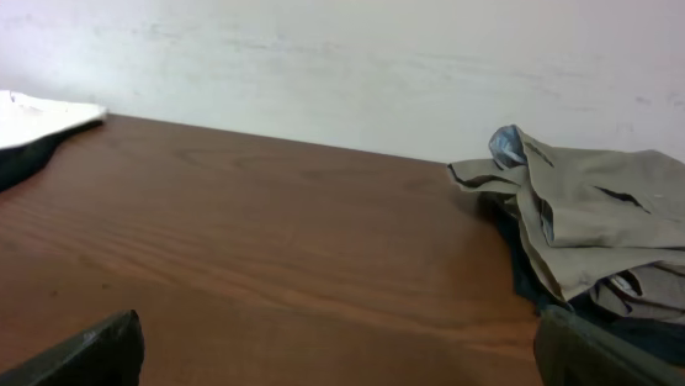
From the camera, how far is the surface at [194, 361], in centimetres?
27.9 centimetres
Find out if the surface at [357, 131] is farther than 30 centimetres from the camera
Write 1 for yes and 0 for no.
1
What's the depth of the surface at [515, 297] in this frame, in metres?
0.364 metres
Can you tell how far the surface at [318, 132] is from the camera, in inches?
24.6 inches
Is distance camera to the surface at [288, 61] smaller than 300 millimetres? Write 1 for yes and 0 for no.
0
